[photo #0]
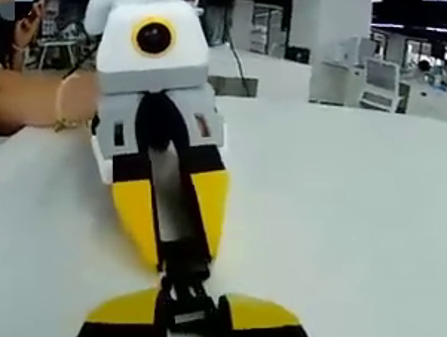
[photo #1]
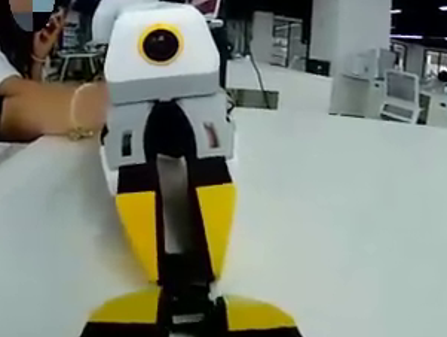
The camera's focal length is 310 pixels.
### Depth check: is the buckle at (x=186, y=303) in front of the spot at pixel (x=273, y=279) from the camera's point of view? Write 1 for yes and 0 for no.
1

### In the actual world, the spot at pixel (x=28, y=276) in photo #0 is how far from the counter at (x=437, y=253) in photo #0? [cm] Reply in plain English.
About 25.1 centimetres, straight-line.

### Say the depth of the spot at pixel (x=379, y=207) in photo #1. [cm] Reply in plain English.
Its depth is about 23.8 centimetres.

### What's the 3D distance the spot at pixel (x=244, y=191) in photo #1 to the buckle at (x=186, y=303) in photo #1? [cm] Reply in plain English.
The distance is about 14.3 centimetres.

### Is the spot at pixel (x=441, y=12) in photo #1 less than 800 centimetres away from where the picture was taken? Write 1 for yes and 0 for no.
1

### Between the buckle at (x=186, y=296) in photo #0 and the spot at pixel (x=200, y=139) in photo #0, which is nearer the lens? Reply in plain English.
The buckle at (x=186, y=296) in photo #0 is nearer.

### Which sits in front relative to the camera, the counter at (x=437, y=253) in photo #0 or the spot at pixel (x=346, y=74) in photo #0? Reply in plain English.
The counter at (x=437, y=253) in photo #0 is closest.

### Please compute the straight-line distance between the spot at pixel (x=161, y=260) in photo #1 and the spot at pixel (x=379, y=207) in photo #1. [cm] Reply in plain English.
roughly 18.5 centimetres

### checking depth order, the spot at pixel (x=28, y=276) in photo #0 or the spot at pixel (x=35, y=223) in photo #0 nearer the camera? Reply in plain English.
The spot at pixel (x=28, y=276) in photo #0 is closer.

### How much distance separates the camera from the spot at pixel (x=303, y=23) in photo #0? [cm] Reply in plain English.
Its depth is about 468.1 centimetres.

